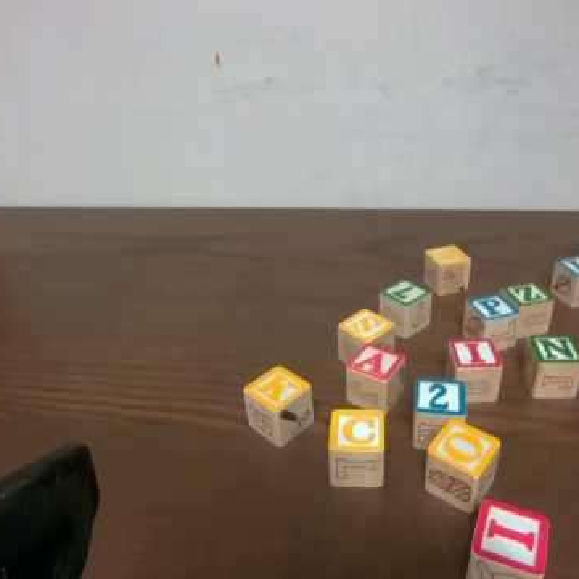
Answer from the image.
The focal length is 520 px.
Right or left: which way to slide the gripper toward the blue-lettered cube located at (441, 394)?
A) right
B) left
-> A)
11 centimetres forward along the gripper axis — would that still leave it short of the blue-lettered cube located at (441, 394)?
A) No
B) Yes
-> B)
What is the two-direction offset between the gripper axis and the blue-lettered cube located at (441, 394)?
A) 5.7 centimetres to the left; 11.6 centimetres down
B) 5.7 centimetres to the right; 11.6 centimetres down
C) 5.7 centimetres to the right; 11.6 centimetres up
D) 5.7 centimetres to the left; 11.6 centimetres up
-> B)
